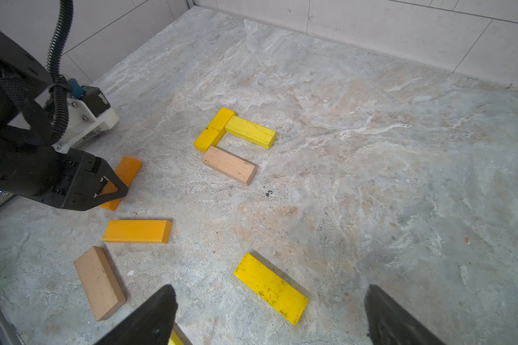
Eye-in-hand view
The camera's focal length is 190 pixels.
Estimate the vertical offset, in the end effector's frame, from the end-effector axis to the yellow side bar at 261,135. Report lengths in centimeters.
up: 0.5
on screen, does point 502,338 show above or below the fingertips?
below
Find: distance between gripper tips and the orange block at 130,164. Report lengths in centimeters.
35.2
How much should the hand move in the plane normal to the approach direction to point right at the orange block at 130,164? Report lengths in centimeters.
left: 24.2 / down: 3.7
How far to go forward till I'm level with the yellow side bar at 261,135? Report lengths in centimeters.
27.1
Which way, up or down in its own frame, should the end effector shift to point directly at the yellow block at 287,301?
down
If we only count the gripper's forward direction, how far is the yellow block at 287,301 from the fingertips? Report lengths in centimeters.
8.3
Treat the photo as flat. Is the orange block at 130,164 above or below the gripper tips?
above
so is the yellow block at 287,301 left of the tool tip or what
no
